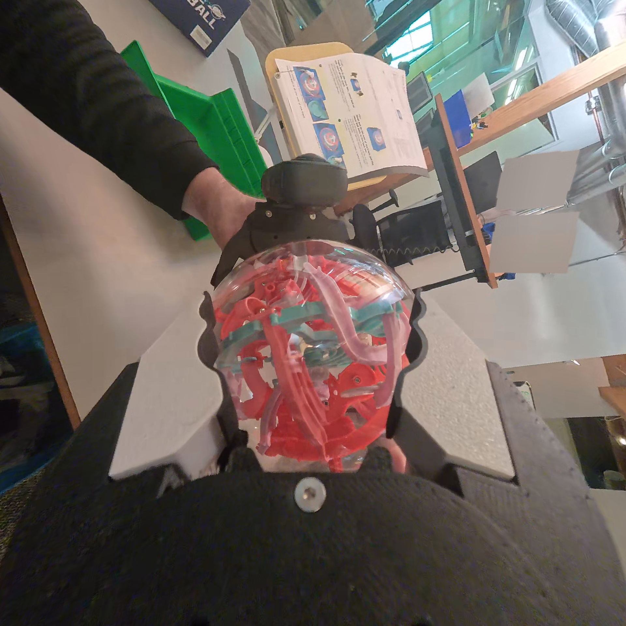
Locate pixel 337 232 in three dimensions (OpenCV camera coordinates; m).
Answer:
(0.024, -0.077, 0.251)

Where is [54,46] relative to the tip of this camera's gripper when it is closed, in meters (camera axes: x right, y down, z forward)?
(-0.220, -0.212, 0.071)

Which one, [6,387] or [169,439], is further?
[6,387]

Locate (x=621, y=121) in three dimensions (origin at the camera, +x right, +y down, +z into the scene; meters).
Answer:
(2.510, -1.553, 2.134)

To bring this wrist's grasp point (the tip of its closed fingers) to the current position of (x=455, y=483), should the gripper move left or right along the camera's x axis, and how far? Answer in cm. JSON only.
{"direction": "right", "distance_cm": 3.0}

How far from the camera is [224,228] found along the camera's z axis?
0.27 m

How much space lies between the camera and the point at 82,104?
24.2 cm

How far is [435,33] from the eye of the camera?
11.748ft

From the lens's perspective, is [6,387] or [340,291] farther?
[6,387]

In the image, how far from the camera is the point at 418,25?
3545 millimetres

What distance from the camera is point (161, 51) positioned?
55.1cm

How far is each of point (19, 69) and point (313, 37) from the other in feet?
12.99

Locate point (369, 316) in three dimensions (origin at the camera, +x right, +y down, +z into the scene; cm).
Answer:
(2.8, 0.2, 13.2)

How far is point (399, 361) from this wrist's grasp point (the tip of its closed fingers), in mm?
61

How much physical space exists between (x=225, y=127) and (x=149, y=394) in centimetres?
67.9

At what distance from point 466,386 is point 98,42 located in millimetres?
395

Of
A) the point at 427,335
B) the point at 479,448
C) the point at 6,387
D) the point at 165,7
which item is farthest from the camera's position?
the point at 6,387

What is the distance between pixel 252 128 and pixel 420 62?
4600 mm

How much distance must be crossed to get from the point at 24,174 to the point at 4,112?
0.08m

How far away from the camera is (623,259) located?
339.9cm

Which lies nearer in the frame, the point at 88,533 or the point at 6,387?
the point at 88,533

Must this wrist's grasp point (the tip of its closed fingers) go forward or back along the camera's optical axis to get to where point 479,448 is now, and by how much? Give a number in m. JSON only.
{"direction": "back", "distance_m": 0.091}

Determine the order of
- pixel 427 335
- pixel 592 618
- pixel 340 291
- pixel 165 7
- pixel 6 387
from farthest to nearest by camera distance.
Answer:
pixel 6 387 → pixel 165 7 → pixel 340 291 → pixel 427 335 → pixel 592 618

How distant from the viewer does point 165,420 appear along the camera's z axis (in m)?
0.07

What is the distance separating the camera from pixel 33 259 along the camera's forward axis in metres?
0.30

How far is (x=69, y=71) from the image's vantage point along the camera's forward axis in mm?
230

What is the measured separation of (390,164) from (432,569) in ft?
2.52
